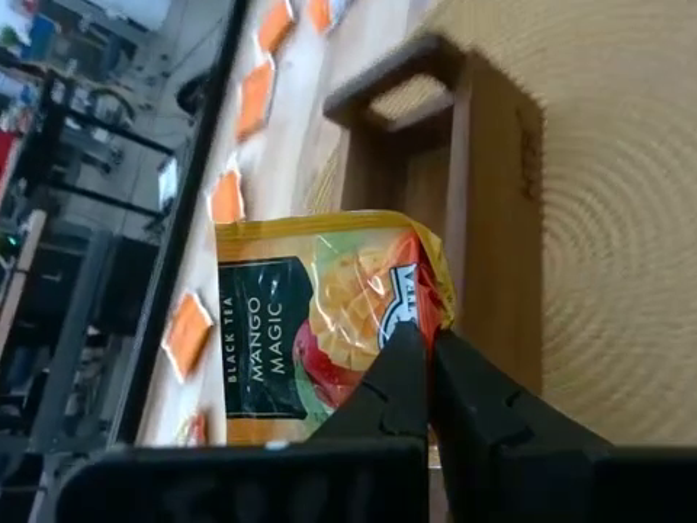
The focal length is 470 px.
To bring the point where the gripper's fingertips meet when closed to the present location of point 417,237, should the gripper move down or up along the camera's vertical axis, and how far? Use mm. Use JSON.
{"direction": "up", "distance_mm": 26}

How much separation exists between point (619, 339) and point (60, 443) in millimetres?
3319

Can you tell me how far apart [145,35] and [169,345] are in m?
5.798

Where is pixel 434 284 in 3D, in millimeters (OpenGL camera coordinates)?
(20, -5, -108)

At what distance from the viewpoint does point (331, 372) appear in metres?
0.115

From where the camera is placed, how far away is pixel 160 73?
16.373 ft

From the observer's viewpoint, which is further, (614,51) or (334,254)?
(614,51)

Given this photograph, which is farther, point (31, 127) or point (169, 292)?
point (31, 127)

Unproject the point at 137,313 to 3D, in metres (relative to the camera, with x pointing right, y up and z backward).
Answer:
(-1.116, -0.275, -2.597)

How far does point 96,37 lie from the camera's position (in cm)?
498.1

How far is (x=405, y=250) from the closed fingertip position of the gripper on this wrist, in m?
0.024

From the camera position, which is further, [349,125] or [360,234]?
[349,125]

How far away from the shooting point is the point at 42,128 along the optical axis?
288.7 cm

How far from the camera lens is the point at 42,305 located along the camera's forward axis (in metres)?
2.727

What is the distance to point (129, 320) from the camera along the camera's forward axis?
8.469 ft

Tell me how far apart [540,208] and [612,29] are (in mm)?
77

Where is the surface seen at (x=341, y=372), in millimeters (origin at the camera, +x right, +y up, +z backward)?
(-1, -27, -114)

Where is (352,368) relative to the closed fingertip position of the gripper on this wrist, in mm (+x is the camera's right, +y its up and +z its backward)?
(-19, -5, -5)

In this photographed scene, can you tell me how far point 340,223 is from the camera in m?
0.120

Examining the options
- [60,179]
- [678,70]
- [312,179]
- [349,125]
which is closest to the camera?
[678,70]

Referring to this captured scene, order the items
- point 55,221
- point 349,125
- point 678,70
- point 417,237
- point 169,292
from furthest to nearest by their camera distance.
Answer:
point 55,221
point 169,292
point 349,125
point 678,70
point 417,237

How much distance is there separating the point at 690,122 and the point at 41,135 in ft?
11.198

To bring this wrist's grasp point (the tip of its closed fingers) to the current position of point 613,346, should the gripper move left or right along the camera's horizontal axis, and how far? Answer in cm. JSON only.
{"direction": "right", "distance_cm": 6.9}

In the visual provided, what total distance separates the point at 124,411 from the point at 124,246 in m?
2.303

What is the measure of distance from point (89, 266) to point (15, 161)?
756 mm

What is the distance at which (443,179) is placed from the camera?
222 millimetres

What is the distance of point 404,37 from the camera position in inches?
11.78
